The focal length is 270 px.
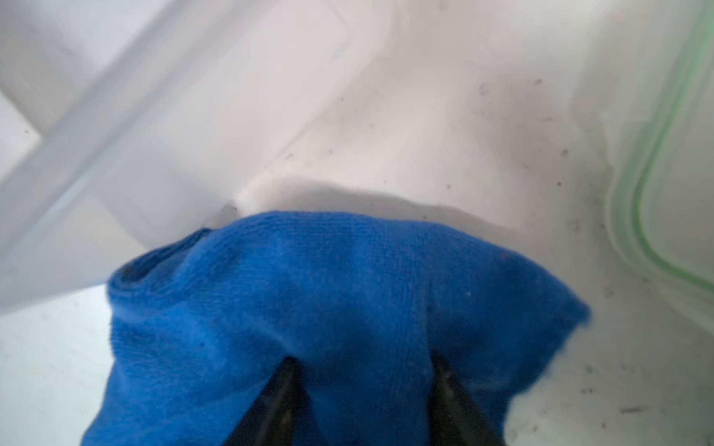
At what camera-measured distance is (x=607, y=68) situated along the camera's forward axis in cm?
8.5

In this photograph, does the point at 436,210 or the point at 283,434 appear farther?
the point at 436,210

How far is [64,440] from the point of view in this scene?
0.358ft

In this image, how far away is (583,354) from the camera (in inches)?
3.61

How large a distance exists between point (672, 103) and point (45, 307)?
0.759 feet

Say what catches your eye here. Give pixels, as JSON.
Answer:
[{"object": "bunched blue cloth", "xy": [349, 290]}]

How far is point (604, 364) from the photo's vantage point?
3.61 inches

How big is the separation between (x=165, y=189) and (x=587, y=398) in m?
0.16

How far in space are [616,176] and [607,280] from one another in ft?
0.11

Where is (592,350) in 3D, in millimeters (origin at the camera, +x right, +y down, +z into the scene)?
(81, 41, 92)

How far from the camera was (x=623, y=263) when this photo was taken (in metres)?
0.09

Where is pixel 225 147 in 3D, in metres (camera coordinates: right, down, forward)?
(-0.043, -0.023, 0.088)

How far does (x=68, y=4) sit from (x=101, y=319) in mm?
102

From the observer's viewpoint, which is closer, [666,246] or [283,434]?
[283,434]

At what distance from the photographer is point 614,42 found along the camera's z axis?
85mm

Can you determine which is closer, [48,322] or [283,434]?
[283,434]

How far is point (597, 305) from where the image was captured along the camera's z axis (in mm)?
90

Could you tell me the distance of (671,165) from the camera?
8.4 cm
